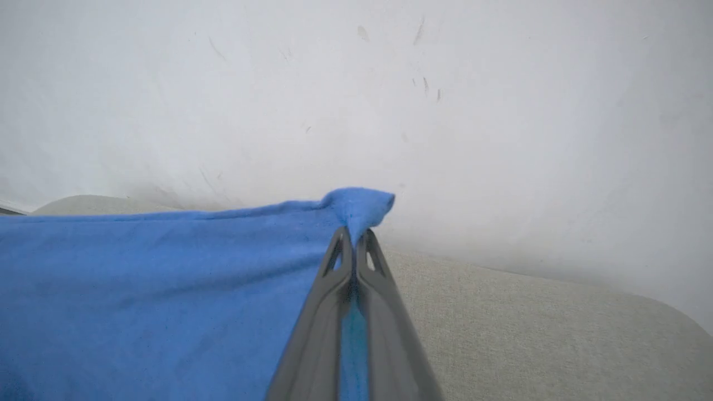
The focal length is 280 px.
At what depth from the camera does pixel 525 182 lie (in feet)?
1.30

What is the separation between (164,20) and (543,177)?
0.56 metres

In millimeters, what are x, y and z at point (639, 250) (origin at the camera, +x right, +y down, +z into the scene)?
(466, 86, 429)

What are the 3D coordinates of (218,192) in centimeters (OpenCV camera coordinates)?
(-29.1, -1.2, 58.8)

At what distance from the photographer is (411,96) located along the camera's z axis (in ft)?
1.14

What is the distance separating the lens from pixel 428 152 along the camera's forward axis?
1.312ft

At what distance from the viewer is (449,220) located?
1.580ft

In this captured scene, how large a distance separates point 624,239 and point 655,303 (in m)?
0.10

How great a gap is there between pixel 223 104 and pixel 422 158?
316mm

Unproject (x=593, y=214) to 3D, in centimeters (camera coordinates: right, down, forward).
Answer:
(36.0, 2.4, 40.4)

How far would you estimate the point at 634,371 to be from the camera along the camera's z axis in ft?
0.93

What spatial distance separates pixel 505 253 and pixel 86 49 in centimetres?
78.4

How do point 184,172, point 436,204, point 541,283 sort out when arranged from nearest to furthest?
1. point 541,283
2. point 436,204
3. point 184,172

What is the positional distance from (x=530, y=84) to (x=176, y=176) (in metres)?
0.65

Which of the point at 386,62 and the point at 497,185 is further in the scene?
the point at 497,185

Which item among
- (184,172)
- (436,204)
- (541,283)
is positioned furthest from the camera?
(184,172)

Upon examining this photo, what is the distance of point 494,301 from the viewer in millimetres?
347

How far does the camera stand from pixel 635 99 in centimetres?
29.2

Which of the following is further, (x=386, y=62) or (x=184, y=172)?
(x=184, y=172)

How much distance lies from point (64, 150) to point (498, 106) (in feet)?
2.98

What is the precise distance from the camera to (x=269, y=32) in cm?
33.3

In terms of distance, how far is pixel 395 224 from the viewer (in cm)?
51.7

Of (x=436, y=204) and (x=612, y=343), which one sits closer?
(x=612, y=343)
